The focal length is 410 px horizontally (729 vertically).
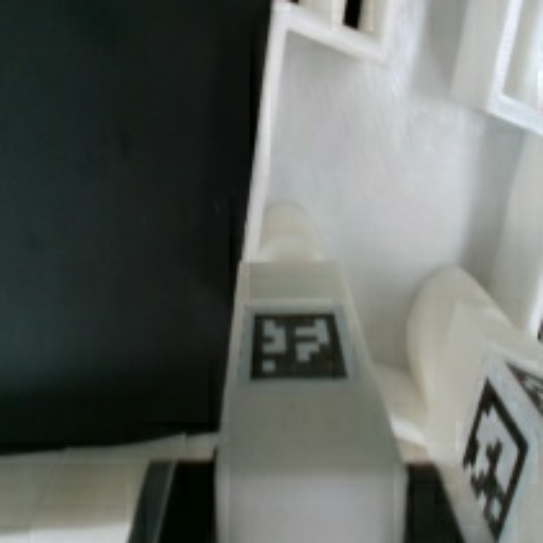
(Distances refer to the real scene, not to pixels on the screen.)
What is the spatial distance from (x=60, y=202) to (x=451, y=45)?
5.74 inches

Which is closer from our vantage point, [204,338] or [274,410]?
[274,410]

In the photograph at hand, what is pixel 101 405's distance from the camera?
0.17m

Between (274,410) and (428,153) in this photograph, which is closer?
(274,410)

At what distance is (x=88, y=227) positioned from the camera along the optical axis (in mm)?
155

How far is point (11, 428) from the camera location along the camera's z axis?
169mm

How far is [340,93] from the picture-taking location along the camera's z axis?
14.6 centimetres

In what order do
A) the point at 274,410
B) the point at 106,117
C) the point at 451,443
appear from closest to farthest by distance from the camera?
the point at 274,410 < the point at 451,443 < the point at 106,117

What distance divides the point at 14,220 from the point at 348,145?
126mm

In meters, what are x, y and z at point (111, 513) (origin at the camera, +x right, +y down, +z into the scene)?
(-0.057, 0.049, 0.146)

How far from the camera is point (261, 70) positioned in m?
0.15

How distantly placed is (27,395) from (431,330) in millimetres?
160

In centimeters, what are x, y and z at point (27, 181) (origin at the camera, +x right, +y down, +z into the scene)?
(-9.0, -1.9, 15.1)

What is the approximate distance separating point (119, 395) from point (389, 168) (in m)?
0.12

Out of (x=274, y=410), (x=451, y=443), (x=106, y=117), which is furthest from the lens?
(x=106, y=117)

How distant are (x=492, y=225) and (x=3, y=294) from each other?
0.622ft

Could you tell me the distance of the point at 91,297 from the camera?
0.524 ft

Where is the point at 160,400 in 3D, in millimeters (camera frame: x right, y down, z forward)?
(-46, 30, 169)

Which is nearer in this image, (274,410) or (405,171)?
(274,410)

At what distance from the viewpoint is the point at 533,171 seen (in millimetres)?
150

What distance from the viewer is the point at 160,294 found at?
160 mm

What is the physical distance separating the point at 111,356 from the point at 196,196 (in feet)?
0.17

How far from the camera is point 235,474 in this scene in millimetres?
61
